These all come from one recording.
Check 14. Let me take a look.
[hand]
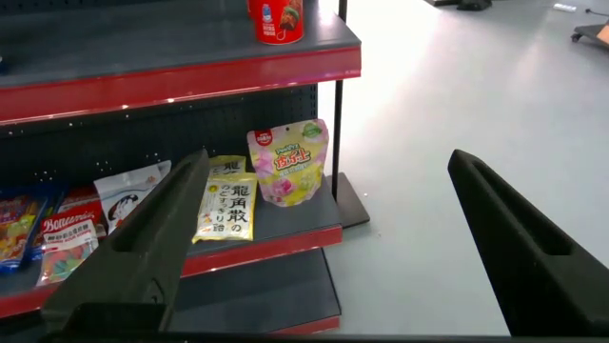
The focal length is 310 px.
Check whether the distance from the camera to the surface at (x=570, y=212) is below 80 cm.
no

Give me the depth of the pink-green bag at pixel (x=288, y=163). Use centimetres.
The pink-green bag at pixel (x=288, y=163) sits about 68.8 cm away.

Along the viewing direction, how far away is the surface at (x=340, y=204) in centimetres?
I'd estimate 141.3 cm.

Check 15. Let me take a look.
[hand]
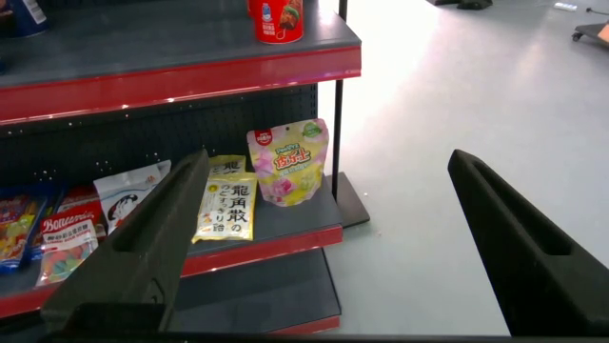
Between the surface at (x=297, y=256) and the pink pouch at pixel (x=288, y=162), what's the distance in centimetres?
Somewhere around 53.9 cm.

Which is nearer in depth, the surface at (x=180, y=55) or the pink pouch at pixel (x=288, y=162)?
The nearer one is the surface at (x=180, y=55).

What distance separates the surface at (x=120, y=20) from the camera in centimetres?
51.2 cm.

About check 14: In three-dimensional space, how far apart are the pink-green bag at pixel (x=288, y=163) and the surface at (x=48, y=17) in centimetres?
They're about 50.1 cm apart.

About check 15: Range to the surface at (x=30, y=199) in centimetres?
The camera is 74.3 cm from the surface at (x=30, y=199).

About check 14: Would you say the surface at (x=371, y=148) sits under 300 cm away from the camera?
yes

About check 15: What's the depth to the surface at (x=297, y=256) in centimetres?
111.9 cm, roughly.

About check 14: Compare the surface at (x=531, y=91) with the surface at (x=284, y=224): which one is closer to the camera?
I'd say the surface at (x=284, y=224).

